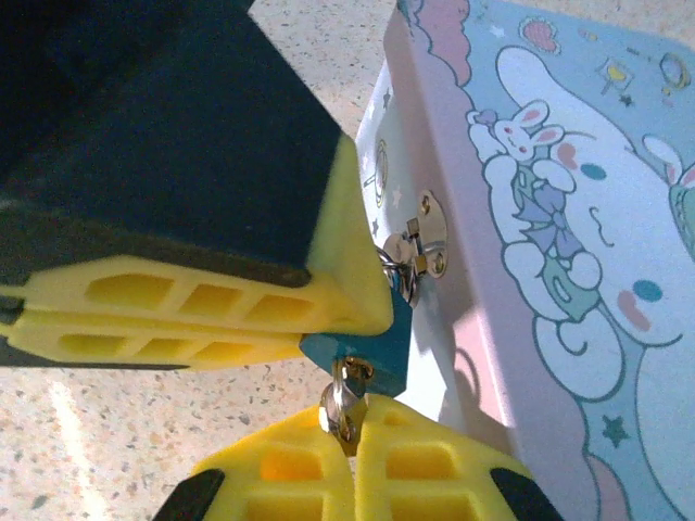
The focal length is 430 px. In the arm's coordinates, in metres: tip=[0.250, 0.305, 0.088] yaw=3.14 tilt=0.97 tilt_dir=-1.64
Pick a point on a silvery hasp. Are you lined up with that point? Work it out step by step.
Silvery hasp: at (418, 248)
Where the gripper would land, going straight down: (338, 454)
Gap right in the image ≈ 0.018 m
Gap up in the image ≈ 0.044 m
Image right, in the arm's axes = (cos(yaw), sin(yaw)) = (cos(3.14), sin(3.14)) = (-1.000, 0.002)
Image up, in the arm's axes = (-sin(yaw), cos(yaw)) = (-0.002, -1.000)
Move = gap right * image right + gap up * image up = 0.018 * (-1.000, 0.002) + 0.044 * (-0.002, -1.000) = (-0.018, -0.044) m
New position = tip + move = (0.250, 0.305) + (-0.018, -0.044) = (0.232, 0.261) m
Length of the move = sqrt((-0.018)^2 + (-0.044)^2) = 0.048 m
Lined up (within 0.02 m)? 0.048 >= 0.02, so no
